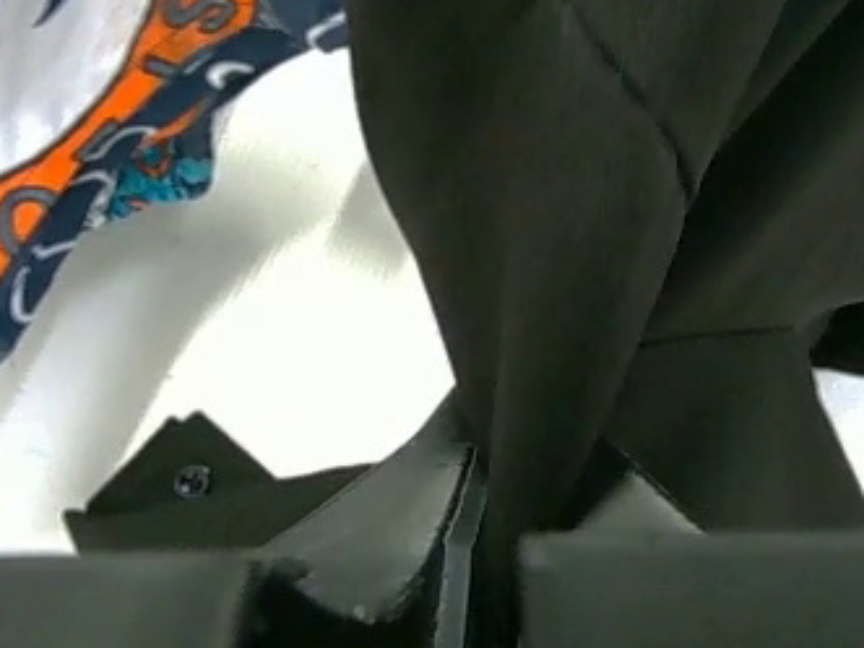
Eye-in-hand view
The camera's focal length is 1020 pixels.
<question>what depth is the shirt near (579, 279) at</question>
<answer>10.5 cm</answer>
<question>The gripper needs to line up with the shirt near (579, 279); what side-to-side move does that take?</question>
<answer>Right by 0.8 cm</answer>
